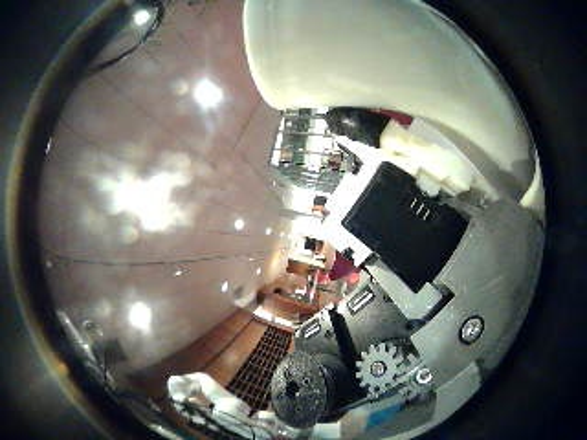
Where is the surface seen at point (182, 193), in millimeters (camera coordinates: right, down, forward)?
(-1696, -354, 1783)

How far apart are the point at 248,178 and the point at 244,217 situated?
0.996 metres

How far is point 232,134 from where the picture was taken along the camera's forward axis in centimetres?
239.0

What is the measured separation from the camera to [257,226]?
13.818ft

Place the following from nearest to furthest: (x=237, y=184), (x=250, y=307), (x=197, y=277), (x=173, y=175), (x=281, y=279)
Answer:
(x=173, y=175) < (x=197, y=277) < (x=237, y=184) < (x=250, y=307) < (x=281, y=279)

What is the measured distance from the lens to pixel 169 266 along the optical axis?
5.619 feet

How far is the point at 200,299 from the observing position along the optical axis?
2438mm

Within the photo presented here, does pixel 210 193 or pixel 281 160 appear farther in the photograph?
pixel 281 160

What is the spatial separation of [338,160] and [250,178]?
9.697 ft

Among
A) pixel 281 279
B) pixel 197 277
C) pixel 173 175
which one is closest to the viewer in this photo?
pixel 173 175

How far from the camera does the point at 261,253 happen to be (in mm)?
4756

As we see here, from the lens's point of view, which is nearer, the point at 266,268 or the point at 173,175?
the point at 173,175

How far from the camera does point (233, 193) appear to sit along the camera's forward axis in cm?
294.1

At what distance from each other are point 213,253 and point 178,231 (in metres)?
1.044

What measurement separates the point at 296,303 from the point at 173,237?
14.840 ft

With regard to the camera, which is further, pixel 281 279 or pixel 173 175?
pixel 281 279

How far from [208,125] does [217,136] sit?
0.919 feet

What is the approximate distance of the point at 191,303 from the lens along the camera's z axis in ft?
7.129

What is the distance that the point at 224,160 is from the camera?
2439 mm

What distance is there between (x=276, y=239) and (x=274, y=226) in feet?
2.182

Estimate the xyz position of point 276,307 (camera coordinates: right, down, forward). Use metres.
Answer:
(-0.622, 3.397, 4.638)

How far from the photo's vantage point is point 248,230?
380.5 cm

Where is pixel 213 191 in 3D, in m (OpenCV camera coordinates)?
(-1.489, -0.468, 2.400)
